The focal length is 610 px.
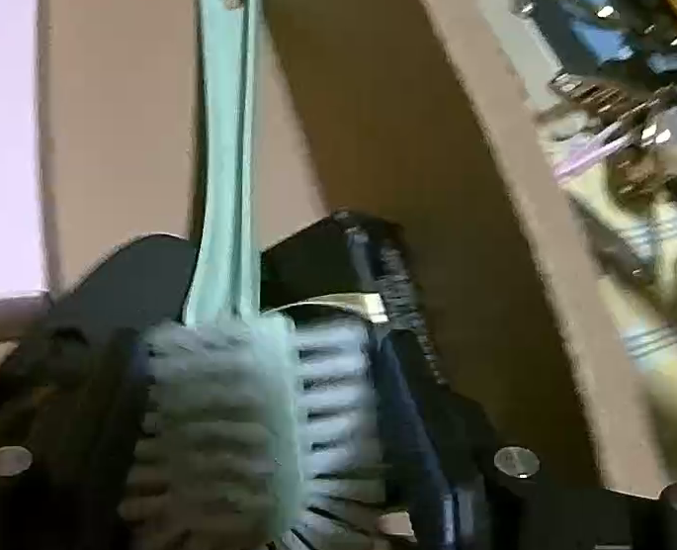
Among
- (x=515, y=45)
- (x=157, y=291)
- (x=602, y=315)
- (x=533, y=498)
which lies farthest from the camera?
(x=515, y=45)

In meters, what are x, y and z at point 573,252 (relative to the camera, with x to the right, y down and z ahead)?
(0.048, -0.003, 0.119)

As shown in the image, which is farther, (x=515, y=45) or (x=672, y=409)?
(x=515, y=45)

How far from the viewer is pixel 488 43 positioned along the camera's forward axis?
13.3 cm

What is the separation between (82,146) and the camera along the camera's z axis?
0.617 feet

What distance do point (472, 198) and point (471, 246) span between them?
11mm

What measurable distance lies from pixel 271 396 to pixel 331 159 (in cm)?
9.9

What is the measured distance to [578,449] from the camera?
111 mm

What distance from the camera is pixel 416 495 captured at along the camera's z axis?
0.087 meters

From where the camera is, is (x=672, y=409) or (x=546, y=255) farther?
(x=672, y=409)

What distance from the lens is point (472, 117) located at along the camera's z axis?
0.126 meters

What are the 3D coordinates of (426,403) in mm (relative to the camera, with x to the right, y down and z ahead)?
(15, 21, 98)

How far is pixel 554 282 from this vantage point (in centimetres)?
11.5

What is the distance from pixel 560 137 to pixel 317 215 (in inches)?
4.87

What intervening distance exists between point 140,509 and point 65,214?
0.105m

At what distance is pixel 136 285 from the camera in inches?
5.67

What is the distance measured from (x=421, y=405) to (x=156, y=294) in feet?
0.247

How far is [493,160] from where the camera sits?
0.123 metres

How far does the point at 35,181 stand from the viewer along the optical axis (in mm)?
138

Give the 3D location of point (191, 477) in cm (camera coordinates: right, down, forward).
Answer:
(-2.9, 4.2, 11.6)

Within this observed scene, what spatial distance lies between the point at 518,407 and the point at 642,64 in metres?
0.201

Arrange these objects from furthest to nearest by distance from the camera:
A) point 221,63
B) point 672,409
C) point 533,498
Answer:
1. point 672,409
2. point 221,63
3. point 533,498

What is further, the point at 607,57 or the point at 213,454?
the point at 607,57
